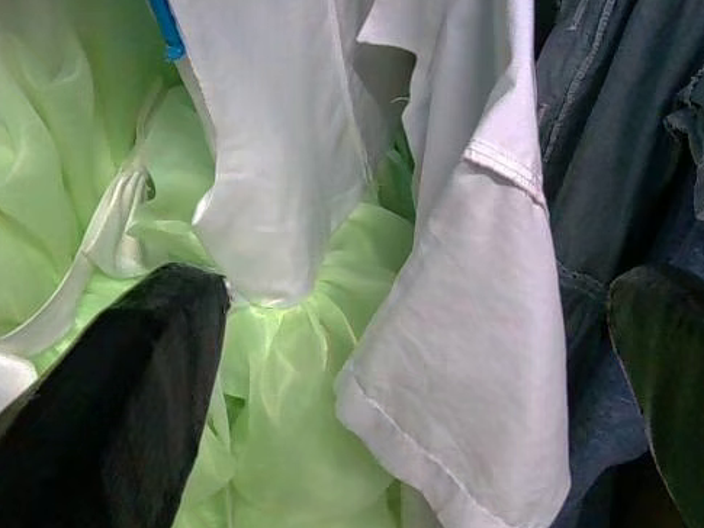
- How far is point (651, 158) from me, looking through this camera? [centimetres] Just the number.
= 25.8
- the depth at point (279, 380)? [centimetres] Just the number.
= 34.2
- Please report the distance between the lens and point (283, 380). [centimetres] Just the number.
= 34.2
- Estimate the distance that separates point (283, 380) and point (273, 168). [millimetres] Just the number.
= 122
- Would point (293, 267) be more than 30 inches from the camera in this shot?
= no
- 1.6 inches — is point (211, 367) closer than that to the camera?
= no
